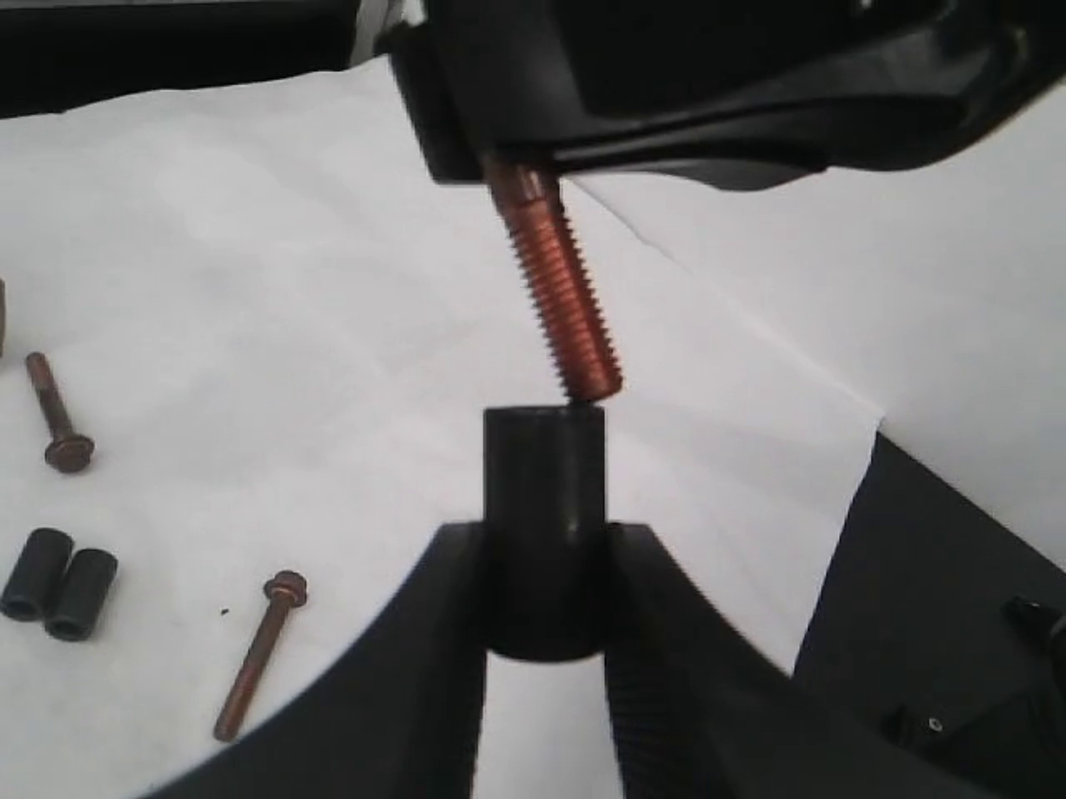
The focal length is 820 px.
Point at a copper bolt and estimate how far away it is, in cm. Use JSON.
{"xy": [527, 198], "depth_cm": 10.9}
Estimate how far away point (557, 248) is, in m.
0.111
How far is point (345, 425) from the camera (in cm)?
48.1
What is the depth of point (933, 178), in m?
0.645
